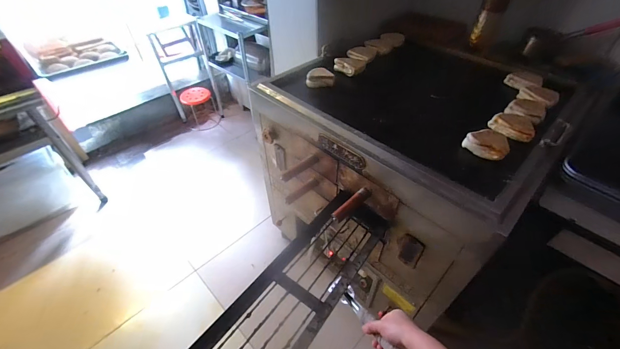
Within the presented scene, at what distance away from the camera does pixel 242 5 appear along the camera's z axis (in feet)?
6.716

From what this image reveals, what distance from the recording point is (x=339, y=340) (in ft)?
4.138

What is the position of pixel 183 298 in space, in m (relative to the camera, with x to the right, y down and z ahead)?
(-0.632, 0.619, 1.435)

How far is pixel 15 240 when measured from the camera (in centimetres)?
183.8

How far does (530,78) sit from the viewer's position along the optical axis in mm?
961

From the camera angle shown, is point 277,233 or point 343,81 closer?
point 343,81

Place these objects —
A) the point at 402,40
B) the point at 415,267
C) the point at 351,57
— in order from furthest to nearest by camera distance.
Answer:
the point at 402,40, the point at 351,57, the point at 415,267

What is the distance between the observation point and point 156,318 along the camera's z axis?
139.6 cm

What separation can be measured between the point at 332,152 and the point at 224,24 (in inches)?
79.30

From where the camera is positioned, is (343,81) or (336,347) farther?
(336,347)

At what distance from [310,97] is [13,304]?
5.787 feet

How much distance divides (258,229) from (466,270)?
3.834ft

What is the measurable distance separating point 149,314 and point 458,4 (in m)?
2.230

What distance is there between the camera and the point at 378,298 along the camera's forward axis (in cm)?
118.8

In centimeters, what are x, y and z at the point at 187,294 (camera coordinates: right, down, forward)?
(-61.3, 59.9, 144.1)

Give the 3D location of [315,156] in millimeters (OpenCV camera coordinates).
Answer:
(18, -55, 882)

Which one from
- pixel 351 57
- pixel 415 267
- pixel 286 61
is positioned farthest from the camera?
pixel 286 61

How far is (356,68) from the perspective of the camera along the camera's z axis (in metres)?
1.055

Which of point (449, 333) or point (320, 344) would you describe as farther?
point (320, 344)

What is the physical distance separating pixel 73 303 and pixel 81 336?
0.577ft

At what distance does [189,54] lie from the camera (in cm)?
256.9

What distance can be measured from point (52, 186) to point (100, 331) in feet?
3.462

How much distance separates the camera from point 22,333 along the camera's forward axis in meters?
1.338
